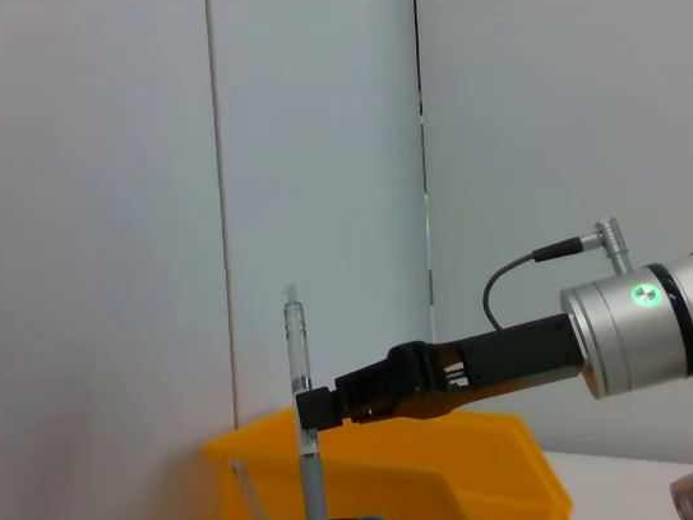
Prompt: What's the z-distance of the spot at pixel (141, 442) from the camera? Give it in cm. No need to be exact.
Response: 52 cm.

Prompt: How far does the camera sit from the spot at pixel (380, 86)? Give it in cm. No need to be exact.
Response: 84 cm.

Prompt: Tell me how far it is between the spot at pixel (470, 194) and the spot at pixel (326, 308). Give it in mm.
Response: 272 mm.

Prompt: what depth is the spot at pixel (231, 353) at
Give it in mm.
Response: 609 mm.

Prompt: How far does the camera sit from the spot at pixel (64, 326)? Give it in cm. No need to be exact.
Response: 47 cm.

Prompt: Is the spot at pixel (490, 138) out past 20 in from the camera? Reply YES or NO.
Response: YES.

